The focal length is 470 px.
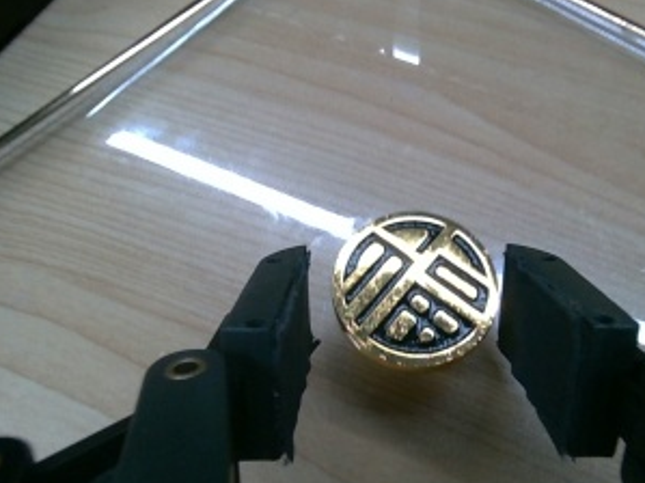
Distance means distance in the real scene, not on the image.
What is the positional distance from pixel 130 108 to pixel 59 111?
0.023 meters

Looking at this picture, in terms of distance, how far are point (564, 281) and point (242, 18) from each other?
0.147 m

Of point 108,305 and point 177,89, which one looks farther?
point 177,89

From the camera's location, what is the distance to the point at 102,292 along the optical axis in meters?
0.130

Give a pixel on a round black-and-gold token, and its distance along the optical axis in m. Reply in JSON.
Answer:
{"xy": [413, 287], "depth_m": 0.083}

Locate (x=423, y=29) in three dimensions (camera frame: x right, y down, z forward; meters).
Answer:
(0.036, -0.074, 0.162)

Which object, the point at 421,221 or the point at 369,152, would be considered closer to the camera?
the point at 421,221

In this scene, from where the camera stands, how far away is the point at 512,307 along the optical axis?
87 mm

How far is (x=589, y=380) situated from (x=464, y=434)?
0.157 ft

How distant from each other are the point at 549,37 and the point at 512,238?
8.0 cm

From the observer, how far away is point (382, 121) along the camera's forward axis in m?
0.146

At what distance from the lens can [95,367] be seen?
4.79 inches

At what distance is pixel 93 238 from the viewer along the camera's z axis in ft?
0.453

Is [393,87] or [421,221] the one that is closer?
[421,221]

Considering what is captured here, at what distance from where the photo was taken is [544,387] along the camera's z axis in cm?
7.4

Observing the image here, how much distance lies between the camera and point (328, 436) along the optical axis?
0.356 ft

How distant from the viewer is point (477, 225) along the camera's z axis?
128mm

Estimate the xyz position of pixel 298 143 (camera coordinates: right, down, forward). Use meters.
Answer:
(-0.007, -0.030, 0.145)
